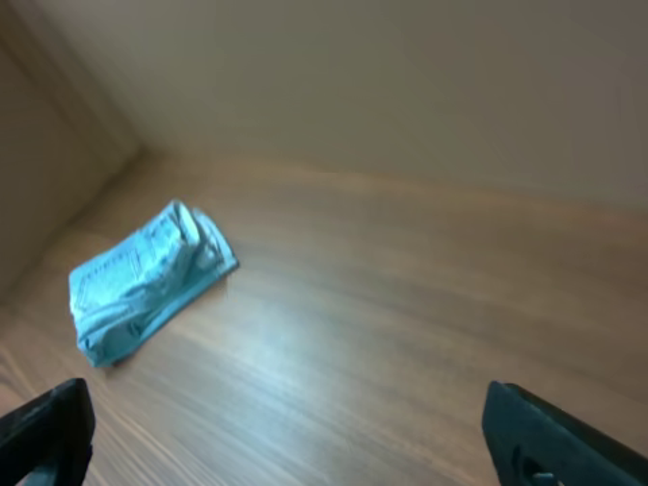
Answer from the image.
What's the depth of the point at (43, 74) in this frame in cm? Reply in plain English.
Relative to the camera, the point at (43, 74) sits at a depth of 90.3cm.
What's the z-distance of the point at (420, 150) from the camera in cm? Reply in plain English.
Relative to the camera, the point at (420, 150) sits at a depth of 64.9cm.
how much further back is the point at (16, 355) compared to the point at (577, 412)
Measure in cm. Reply in plain English.
The depth of the point at (16, 355) exceeds that of the point at (577, 412) by 30.6cm.
How far is the point at (70, 56) from where the picture was taken in cm? Reply in plain English.
The depth at the point at (70, 56) is 91.5cm.
Out of the point at (342, 274) and the point at (601, 316), which is closer in? Reply in plain English.
The point at (342, 274) and the point at (601, 316) differ in depth, and the closer of them is the point at (601, 316).
